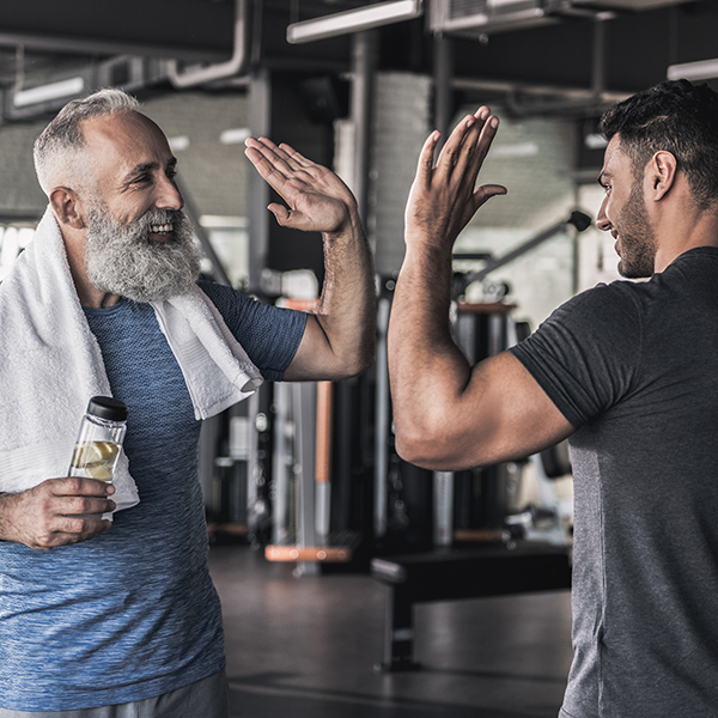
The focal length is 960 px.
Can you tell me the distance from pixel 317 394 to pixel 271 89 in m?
2.37

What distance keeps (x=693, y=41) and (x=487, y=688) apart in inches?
206

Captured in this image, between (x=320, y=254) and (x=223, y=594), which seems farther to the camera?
(x=320, y=254)

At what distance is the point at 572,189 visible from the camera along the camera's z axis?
9969 mm

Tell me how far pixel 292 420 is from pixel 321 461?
1.04ft

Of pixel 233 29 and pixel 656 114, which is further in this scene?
pixel 233 29

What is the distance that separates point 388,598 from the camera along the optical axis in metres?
4.20

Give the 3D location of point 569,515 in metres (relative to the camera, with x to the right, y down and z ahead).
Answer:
(1.34, 0.99, 6.11)

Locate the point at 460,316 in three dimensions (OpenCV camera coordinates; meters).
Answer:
(0.71, -0.30, 6.77)

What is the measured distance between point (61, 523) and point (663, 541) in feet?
2.74

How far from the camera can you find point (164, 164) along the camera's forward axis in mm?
1739

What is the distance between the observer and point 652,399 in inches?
49.1

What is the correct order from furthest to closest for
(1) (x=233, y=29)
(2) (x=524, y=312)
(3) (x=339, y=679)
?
(2) (x=524, y=312) > (1) (x=233, y=29) > (3) (x=339, y=679)

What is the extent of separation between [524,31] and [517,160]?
2.63m

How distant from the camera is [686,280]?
4.23ft

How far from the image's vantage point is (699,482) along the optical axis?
1252 millimetres

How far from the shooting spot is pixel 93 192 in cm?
169

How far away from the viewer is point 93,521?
1.39m

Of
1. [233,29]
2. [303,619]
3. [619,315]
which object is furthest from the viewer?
[233,29]

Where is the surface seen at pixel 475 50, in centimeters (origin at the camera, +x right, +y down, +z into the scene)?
(86, -226, 705)

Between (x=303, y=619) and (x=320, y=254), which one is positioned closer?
(x=303, y=619)

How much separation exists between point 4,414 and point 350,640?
11.0 ft

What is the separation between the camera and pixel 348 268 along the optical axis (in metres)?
1.85
